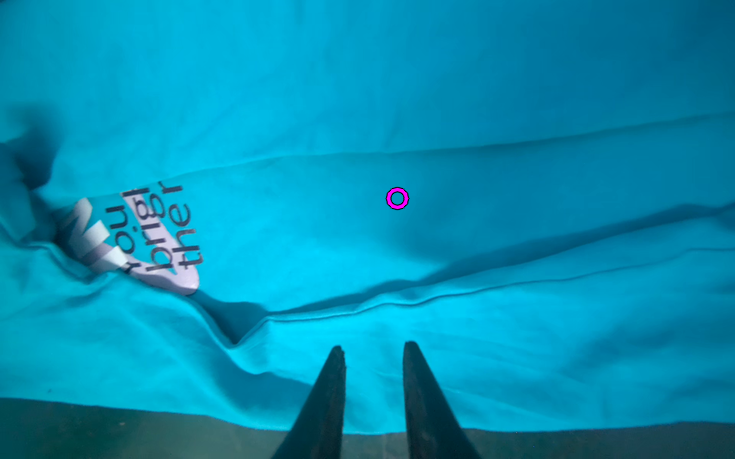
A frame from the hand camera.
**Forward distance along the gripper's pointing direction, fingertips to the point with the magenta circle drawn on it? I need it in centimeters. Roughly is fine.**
Something like 5 cm.

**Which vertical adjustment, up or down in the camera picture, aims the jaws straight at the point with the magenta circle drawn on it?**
Go up.

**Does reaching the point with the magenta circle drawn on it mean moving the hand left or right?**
My answer: right.

